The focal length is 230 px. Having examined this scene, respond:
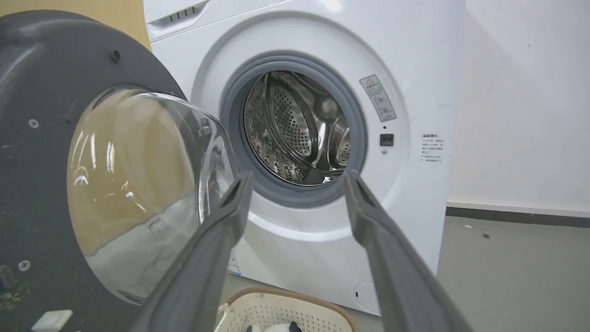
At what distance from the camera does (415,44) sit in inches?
12.29

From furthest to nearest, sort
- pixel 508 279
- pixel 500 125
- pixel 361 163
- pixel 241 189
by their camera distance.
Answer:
pixel 500 125 > pixel 508 279 > pixel 361 163 > pixel 241 189

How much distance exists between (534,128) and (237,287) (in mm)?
1061

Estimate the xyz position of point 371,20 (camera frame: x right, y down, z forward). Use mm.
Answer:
(111, -212, 322)

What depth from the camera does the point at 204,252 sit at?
0.068 m

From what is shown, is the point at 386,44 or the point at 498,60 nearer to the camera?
the point at 386,44

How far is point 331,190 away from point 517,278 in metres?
0.619

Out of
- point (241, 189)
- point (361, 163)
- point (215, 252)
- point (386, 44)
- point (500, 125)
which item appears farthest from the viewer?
point (500, 125)

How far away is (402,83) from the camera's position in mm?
337

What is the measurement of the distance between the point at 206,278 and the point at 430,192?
0.410 meters

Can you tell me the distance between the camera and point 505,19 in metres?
0.605

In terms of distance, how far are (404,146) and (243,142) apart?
380 millimetres

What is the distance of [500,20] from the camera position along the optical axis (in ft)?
2.004

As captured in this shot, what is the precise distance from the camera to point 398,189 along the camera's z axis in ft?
1.348

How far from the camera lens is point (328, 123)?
2.664ft

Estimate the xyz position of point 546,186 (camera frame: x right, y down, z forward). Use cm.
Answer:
(83.5, 6.9, 70.8)

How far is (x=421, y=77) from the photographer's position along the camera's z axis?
323 mm

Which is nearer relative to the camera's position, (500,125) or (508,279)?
(508,279)

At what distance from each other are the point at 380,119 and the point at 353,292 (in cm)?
42.4

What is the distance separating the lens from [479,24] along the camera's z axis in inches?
24.99

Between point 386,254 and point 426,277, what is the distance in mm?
12

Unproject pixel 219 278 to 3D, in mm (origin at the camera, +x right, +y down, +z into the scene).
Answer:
(-23, 35, 69)

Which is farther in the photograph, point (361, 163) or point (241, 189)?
point (361, 163)
